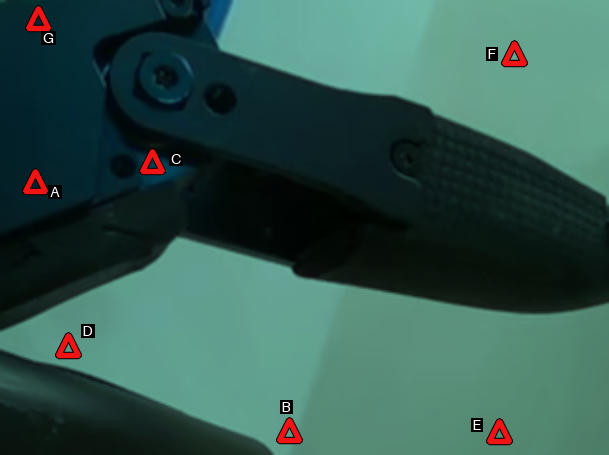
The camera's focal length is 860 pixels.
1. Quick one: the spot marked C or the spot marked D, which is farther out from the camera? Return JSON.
{"answer": "spot marked D"}
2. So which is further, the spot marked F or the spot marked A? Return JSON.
{"answer": "spot marked F"}
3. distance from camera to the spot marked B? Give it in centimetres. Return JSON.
{"answer_cm": 61.0}
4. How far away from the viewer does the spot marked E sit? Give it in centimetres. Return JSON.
{"answer_cm": 95.0}
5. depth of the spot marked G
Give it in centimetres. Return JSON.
{"answer_cm": 8.8}
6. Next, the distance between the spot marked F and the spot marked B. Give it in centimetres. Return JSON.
{"answer_cm": 72.9}
